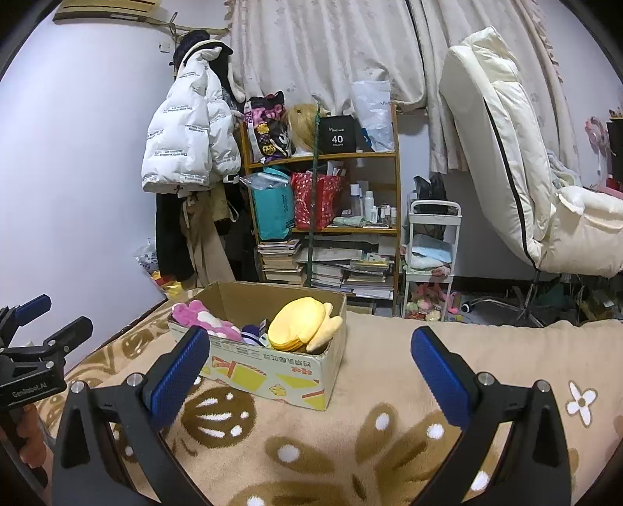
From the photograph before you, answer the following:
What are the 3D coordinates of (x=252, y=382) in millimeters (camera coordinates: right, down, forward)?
(-80, 170, 291)

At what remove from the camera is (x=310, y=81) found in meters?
1.000

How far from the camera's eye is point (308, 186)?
1000 millimetres

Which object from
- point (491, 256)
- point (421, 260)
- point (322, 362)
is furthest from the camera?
point (491, 256)

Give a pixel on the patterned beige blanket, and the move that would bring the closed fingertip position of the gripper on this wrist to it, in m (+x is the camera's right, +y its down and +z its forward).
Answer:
(370, 428), offset (0.076, 0.183, 0.116)

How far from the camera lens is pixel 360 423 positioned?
10.09 inches

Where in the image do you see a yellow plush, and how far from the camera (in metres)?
(302, 325), 0.265 metres

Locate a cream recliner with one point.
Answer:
[526, 164]

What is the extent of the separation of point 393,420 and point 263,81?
147.4cm

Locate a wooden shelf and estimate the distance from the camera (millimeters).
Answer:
(363,230), 1019 millimeters

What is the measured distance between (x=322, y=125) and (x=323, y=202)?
1.114ft

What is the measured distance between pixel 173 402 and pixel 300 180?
3.368ft

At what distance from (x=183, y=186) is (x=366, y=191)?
824mm

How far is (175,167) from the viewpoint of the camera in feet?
2.439

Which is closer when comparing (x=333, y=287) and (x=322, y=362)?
(x=322, y=362)

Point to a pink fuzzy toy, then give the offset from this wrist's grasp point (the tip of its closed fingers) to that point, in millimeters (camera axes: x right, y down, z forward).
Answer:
(203, 319), offset (-158, 53, 189)

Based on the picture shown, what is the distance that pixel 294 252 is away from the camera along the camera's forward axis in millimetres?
1134

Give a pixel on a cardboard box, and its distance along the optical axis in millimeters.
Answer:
(269,370), 269 millimeters

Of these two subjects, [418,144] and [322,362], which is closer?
[322,362]

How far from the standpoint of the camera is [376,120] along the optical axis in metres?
0.837

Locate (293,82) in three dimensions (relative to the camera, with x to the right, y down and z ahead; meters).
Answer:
(-0.090, -0.914, 1.003)

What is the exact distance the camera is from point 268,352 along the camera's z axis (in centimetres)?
25.4

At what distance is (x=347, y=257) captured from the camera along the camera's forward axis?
1113mm
